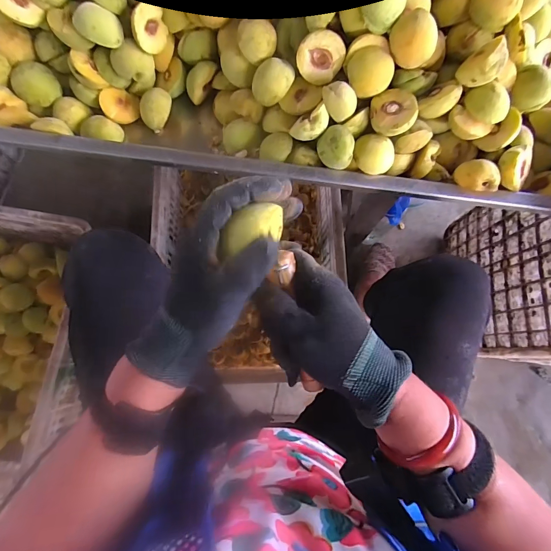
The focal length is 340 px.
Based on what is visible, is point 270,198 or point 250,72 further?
point 250,72

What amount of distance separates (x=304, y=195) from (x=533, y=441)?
2.598ft

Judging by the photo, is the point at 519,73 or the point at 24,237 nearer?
the point at 519,73

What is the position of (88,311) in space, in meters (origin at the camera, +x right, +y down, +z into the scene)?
(-0.219, 0.042, 0.398)

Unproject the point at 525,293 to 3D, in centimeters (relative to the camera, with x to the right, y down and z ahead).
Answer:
(43.7, 3.1, 59.3)

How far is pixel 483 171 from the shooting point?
0.454 metres

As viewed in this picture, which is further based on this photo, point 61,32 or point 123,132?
point 123,132

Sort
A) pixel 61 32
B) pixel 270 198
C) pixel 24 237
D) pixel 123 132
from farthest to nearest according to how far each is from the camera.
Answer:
pixel 24 237 → pixel 123 132 → pixel 61 32 → pixel 270 198

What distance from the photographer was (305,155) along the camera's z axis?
18.89 inches

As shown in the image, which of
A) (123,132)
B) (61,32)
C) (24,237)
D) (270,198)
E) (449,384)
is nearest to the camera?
(270,198)

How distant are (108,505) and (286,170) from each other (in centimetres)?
40.8

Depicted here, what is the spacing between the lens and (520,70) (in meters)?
0.460

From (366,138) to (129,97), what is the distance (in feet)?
1.221

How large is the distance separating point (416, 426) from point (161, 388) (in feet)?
0.607

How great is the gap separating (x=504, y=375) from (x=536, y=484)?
0.233 metres

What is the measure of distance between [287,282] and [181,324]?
81 mm

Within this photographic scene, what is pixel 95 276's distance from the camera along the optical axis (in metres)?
0.401

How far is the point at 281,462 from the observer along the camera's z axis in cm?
33.3

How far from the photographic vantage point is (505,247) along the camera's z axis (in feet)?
2.137

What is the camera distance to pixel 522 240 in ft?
1.989

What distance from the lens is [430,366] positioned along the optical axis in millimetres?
423

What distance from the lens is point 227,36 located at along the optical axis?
46.8 cm

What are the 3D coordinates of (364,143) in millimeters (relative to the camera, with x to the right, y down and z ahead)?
(121, -179, 462)
